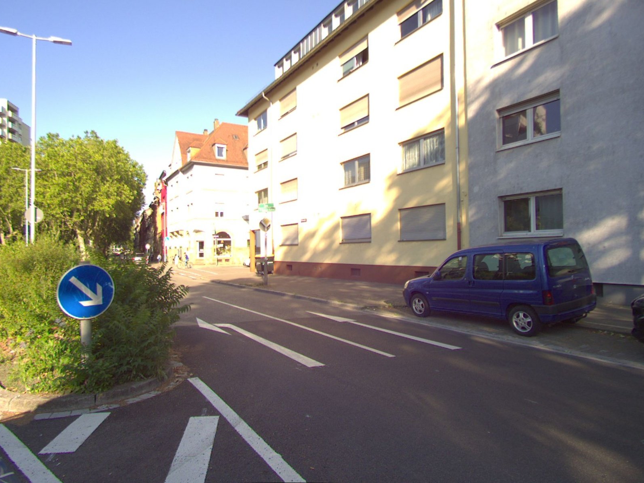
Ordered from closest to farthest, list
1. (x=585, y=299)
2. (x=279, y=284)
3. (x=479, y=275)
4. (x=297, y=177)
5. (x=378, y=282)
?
(x=585, y=299), (x=479, y=275), (x=378, y=282), (x=279, y=284), (x=297, y=177)

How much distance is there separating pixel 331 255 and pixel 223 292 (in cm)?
650

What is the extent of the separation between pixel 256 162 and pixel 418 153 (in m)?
16.3

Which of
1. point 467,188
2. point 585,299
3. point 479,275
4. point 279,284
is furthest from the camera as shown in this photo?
point 279,284

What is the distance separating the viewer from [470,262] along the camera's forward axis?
896 centimetres

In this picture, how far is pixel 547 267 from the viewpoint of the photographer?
763cm

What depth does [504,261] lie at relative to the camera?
9.37 metres

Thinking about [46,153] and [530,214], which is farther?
[46,153]

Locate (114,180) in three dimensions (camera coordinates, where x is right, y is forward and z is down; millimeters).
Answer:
(-22562, 42048, -6472)

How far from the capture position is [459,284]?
9151 mm

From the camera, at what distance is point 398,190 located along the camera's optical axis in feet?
56.7

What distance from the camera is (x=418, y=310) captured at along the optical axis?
10341mm

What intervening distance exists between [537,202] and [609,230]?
88.0 inches

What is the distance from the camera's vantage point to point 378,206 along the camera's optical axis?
18354 millimetres

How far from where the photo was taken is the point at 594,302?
321 inches

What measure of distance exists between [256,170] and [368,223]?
46.4 ft

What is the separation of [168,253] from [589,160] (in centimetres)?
5297

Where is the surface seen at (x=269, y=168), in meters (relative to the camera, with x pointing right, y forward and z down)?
(-3.69, 27.88, -4.97)

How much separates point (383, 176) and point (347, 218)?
10.7 ft

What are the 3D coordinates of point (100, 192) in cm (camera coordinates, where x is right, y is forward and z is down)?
(-2283, 3980, -493)

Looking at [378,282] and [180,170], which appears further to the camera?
[180,170]

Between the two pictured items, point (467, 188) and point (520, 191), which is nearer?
point (520, 191)

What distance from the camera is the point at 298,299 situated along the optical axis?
14616 mm
